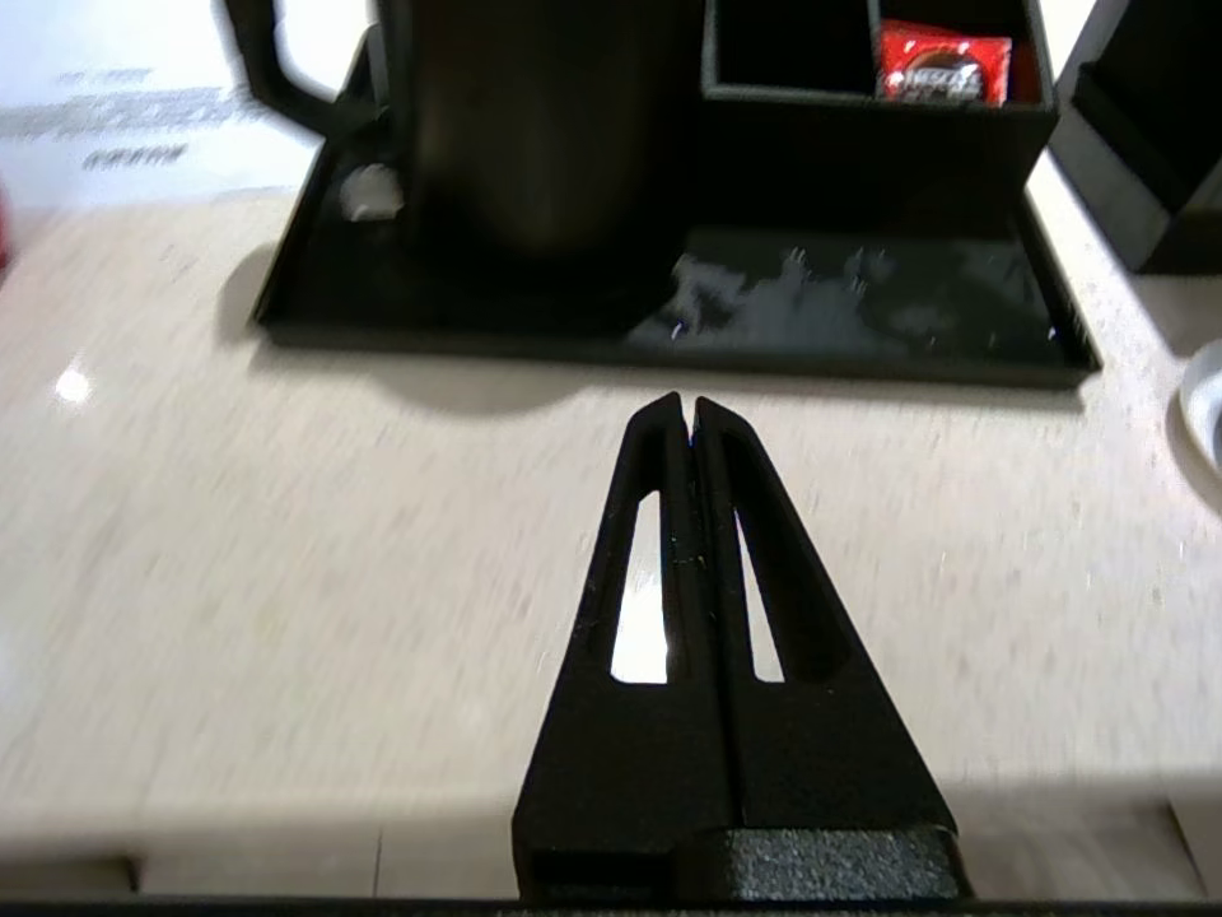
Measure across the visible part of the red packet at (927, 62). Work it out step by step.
Real span ≈ 6.2 cm
Endpoints: (883, 59), (1008, 69)
Apparent span = √((1008 - 883)² + (69 - 59)²) = 125 px
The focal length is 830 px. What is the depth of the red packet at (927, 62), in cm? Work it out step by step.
Depth = focal length × real span / apparent span = 830 × 6.2 / 125 = 41.2 cm
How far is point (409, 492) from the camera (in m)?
0.32
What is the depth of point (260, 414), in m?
0.34
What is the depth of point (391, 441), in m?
0.33
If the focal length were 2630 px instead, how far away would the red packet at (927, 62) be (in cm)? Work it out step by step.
Depth = focal length × real span / apparent span = 2630 × 6.2 / 125 = 130.4 cm
